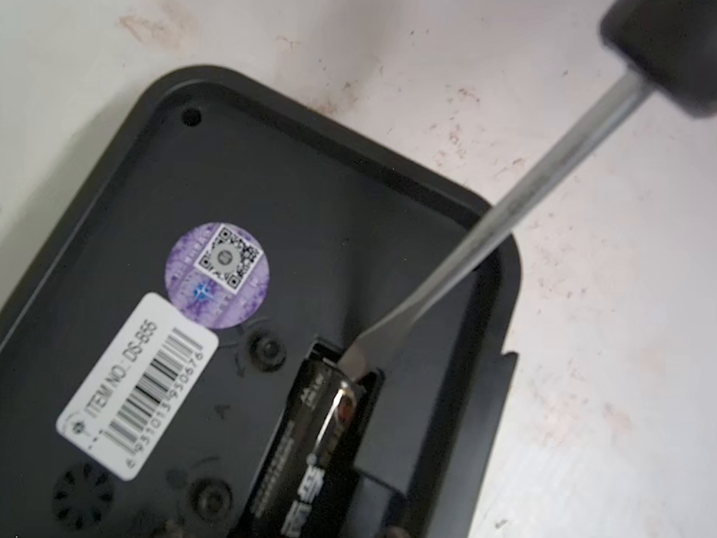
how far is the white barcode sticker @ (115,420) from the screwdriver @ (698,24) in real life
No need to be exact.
4 in

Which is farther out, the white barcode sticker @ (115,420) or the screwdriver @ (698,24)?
The white barcode sticker

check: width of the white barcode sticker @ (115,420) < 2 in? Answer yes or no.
Yes

